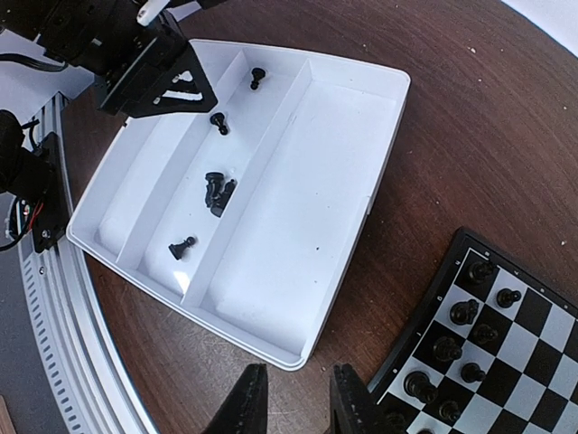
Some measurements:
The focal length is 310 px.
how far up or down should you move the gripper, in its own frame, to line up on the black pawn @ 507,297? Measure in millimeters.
down 46 mm
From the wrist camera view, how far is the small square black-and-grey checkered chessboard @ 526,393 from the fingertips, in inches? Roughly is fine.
9 in
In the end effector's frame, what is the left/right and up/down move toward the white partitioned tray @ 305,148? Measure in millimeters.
right 9 mm; up 30 mm
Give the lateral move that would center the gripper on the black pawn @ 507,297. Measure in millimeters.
right 160 mm
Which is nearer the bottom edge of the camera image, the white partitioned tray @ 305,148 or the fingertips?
the fingertips
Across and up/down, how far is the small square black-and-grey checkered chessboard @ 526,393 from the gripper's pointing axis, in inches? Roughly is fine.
right 7 in; down 4 in
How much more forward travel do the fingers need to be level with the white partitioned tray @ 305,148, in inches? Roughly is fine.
9 in
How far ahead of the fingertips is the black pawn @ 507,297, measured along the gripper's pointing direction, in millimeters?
84 mm
